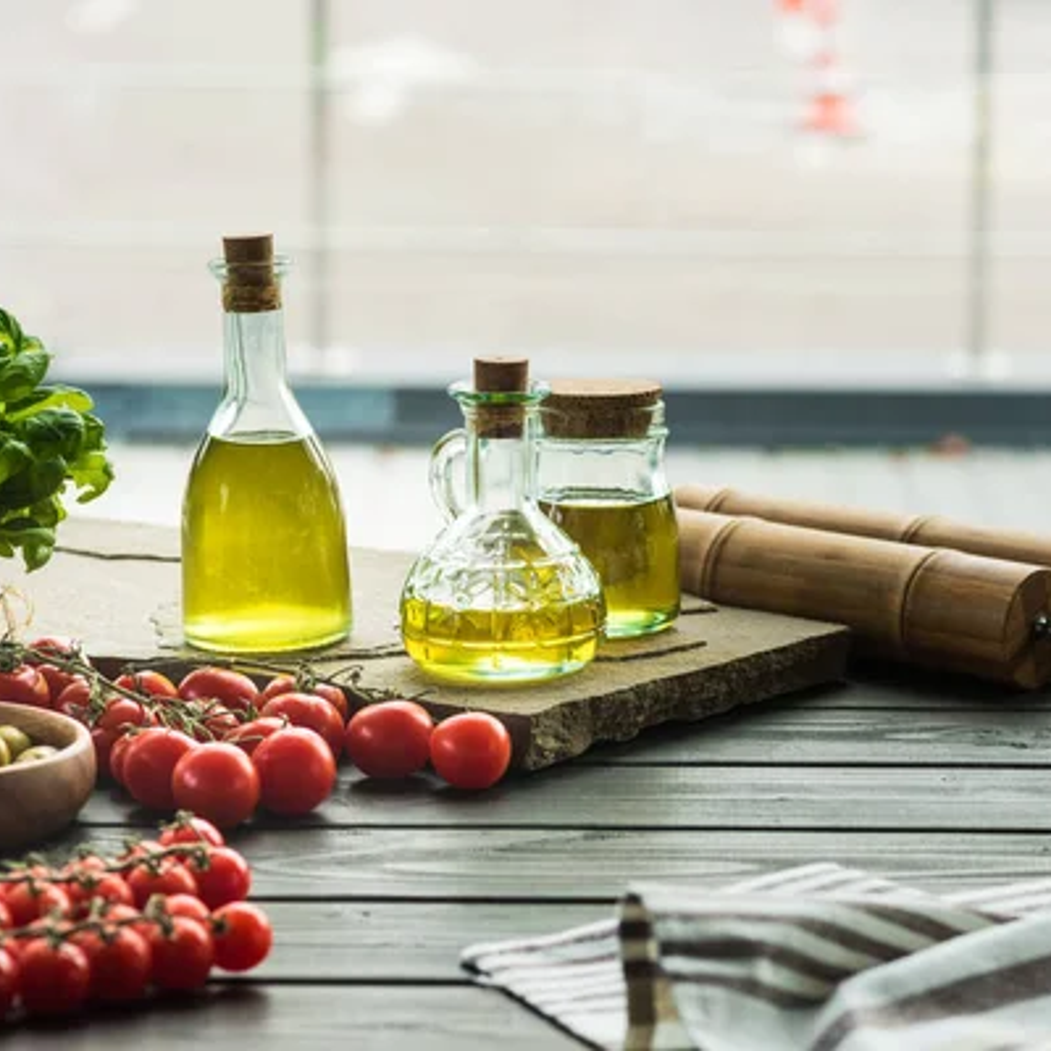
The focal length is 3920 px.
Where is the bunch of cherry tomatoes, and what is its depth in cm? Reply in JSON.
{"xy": [235, 734], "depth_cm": 172.6}
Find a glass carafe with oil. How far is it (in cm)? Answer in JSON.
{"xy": [261, 490], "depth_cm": 186.2}
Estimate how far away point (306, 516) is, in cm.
186.8
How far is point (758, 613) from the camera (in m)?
2.000
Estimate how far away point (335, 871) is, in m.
1.642
